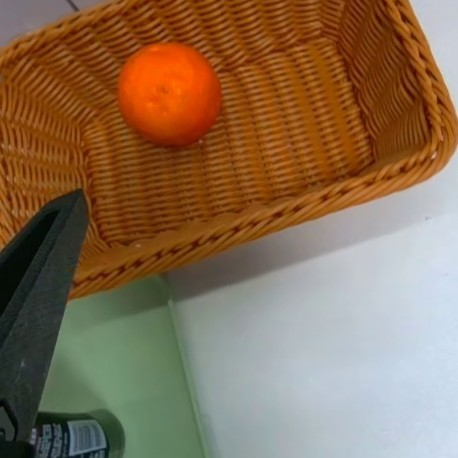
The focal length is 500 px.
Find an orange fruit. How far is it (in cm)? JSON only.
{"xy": [169, 91], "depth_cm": 32.8}
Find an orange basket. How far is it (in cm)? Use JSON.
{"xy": [333, 133], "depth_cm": 37.0}
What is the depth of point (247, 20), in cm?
36.8
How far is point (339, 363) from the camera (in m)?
0.347
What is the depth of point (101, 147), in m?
0.410
